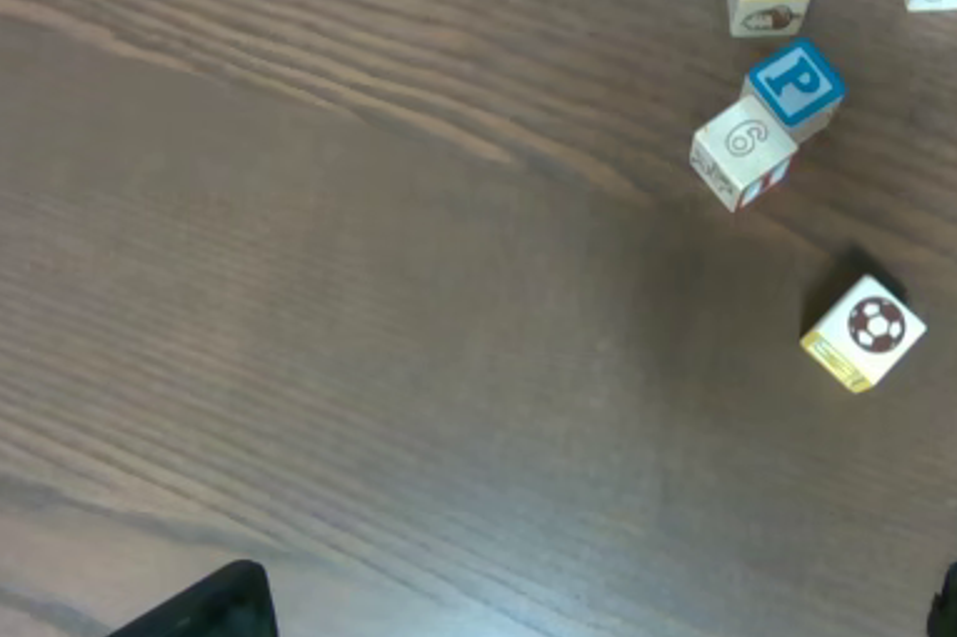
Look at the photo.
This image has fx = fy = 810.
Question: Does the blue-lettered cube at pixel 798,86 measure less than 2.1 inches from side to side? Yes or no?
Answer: Yes

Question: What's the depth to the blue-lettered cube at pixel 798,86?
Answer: 12.8 inches

